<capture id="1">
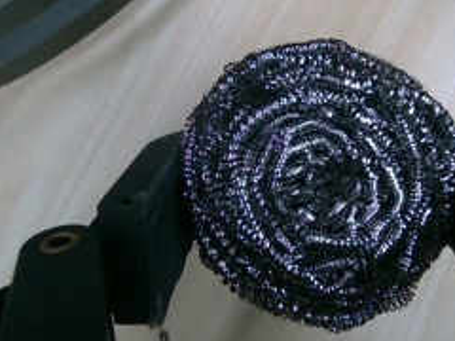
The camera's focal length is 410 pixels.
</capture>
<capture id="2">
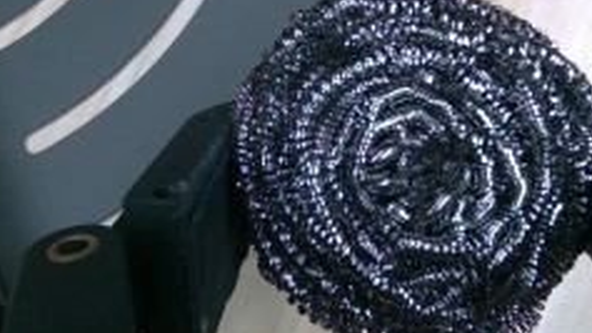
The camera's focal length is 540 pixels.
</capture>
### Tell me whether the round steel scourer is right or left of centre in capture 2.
right

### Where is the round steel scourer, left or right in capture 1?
right

